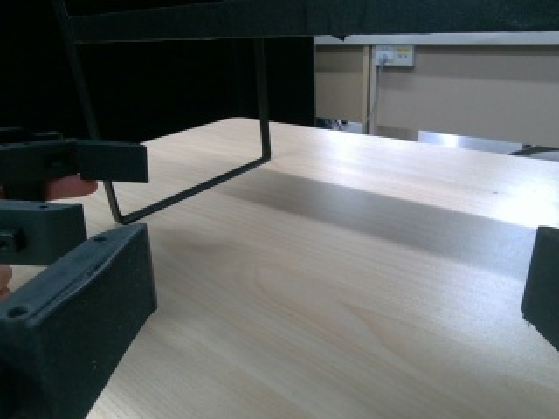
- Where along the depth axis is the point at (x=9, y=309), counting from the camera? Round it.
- 6 centimetres
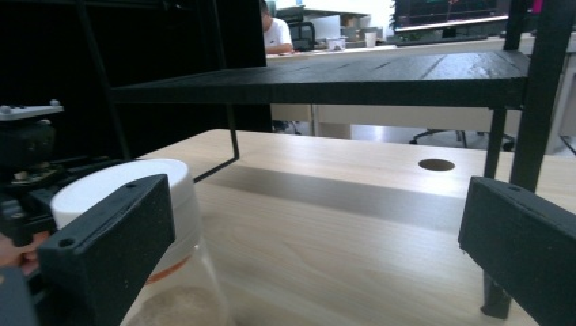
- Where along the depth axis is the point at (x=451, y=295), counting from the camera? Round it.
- 31 centimetres
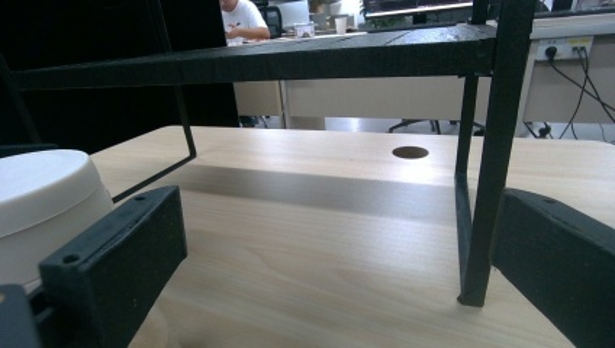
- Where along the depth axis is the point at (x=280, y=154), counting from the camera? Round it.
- 72 centimetres
